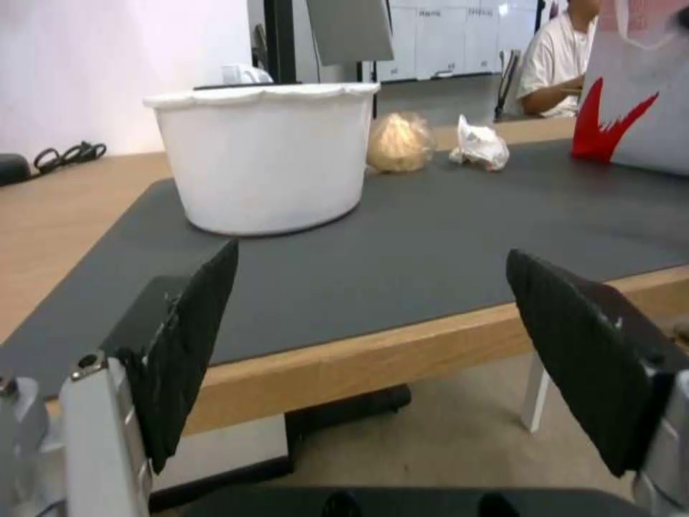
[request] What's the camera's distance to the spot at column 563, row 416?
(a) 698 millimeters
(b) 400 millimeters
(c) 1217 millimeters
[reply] c
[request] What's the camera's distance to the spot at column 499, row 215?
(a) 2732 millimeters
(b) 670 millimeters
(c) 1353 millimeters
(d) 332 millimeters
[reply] d
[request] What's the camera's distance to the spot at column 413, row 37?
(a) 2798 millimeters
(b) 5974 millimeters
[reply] a
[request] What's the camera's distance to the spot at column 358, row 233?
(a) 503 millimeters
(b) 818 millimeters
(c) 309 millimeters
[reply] c
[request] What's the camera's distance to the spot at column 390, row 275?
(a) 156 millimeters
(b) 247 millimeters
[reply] b
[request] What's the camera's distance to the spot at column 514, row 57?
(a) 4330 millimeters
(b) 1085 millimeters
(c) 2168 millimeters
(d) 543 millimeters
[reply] c
